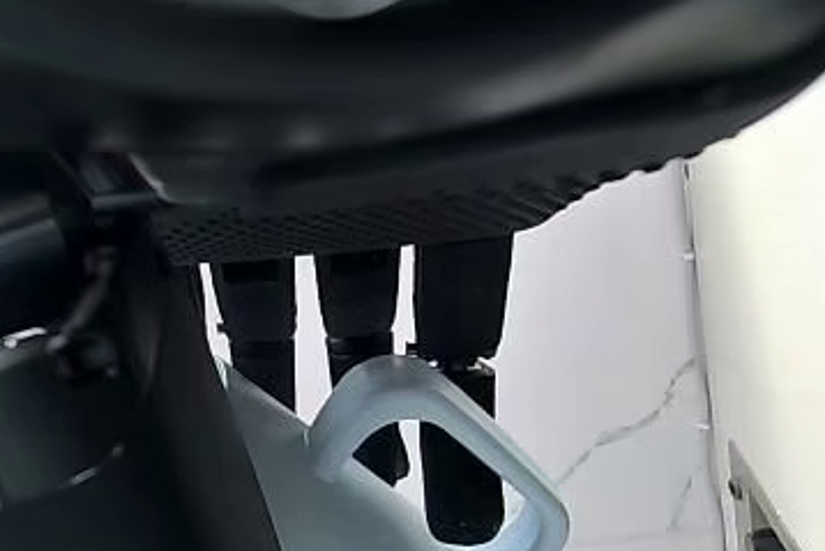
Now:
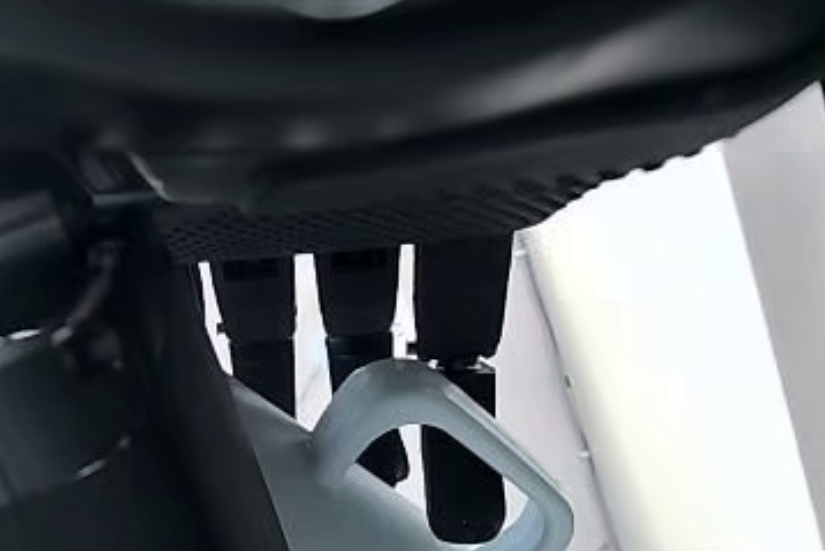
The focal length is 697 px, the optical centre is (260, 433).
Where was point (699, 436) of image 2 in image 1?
out of view
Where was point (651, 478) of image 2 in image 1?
[772, 270]
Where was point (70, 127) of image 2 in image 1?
on the gripper
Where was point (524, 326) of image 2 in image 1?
hidden
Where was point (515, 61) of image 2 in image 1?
on the gripper
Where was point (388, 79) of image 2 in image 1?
on the gripper
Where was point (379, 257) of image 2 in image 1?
on the gripper
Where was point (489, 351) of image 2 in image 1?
on the gripper
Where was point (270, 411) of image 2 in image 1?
on the gripper
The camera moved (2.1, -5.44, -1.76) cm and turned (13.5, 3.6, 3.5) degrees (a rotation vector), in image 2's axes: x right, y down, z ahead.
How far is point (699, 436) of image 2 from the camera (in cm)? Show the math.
Same point in image 1: out of view, so can't triangulate
Depth by eye ≈ 44.5 cm
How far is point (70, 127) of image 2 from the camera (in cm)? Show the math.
Same point in image 1: it moves with the camera, so can't triangulate
Depth by eye ≈ 5.7 cm
